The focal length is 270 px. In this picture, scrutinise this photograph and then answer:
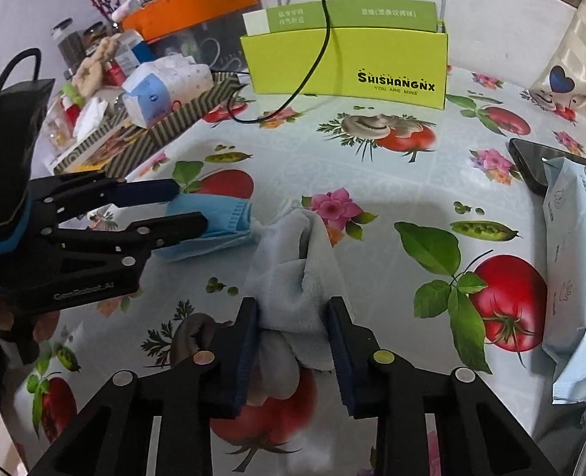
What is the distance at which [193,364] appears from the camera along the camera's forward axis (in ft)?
0.238

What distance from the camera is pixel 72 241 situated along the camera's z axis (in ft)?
0.371

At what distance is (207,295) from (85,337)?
0.411 ft

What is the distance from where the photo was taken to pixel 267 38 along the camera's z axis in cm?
28.2

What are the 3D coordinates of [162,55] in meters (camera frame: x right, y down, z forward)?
(-0.275, -0.385, 0.435)

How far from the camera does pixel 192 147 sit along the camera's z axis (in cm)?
30.0

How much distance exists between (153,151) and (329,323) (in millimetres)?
337

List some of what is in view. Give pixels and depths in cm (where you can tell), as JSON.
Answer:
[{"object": "bunched grey cloth", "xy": [295, 279], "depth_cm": 11.6}, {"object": "lime-green box", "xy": [344, 61], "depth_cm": 27.3}, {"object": "dark phone", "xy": [530, 164]}, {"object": "tabletop", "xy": [379, 208], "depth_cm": 19.0}]

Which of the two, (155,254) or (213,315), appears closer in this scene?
(213,315)

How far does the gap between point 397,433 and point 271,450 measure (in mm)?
94

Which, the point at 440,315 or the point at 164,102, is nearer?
the point at 440,315

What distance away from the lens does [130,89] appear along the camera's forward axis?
33.8 cm

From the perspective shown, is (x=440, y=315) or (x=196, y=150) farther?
(x=196, y=150)

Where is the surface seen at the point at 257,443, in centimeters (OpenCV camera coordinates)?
(-1.8, 10.7, 11.2)

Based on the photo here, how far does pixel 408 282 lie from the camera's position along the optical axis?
0.496 feet

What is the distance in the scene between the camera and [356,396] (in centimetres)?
6.6

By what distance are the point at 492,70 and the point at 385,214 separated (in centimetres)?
39.0

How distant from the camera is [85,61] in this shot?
0.423 metres
